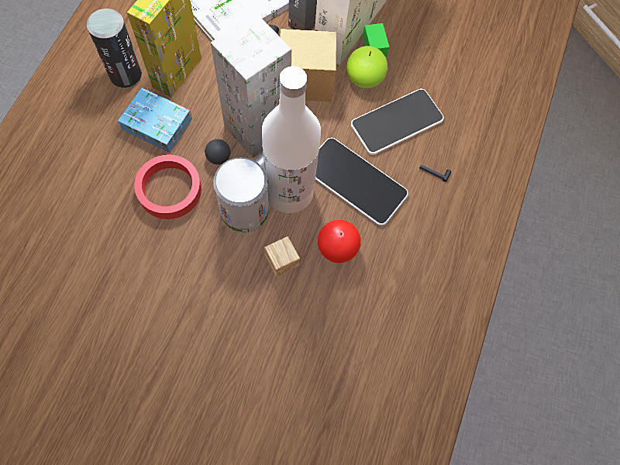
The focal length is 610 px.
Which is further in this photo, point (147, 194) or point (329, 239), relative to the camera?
point (147, 194)

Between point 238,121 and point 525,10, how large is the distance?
58.3cm

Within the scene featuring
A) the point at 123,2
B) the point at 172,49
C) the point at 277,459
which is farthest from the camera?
the point at 123,2

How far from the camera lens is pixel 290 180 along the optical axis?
827mm

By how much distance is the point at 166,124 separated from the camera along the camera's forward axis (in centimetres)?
95.1

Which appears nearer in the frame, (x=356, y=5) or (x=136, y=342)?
(x=136, y=342)

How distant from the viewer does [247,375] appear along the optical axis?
0.849 metres

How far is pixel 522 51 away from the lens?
1066 mm

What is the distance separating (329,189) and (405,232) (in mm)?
136

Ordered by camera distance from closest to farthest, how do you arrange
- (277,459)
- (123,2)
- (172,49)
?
(277,459) → (172,49) → (123,2)

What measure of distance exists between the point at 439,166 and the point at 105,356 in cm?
58.5

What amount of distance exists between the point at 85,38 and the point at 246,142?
0.352 m

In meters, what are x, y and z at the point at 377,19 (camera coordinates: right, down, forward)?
(0.119, -0.377, 1.076)

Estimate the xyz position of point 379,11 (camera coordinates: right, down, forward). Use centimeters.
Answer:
(12.4, -39.5, 108.3)

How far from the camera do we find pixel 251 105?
82.9cm

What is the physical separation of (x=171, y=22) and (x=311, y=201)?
33.4cm

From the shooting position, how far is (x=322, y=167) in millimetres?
960

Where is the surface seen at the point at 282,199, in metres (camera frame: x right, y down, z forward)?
(-0.040, -0.048, 0.892)

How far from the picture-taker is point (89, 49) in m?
1.026

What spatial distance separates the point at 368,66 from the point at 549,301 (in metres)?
0.882

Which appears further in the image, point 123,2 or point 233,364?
point 123,2

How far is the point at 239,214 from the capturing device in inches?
33.52

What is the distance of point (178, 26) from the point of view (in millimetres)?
907
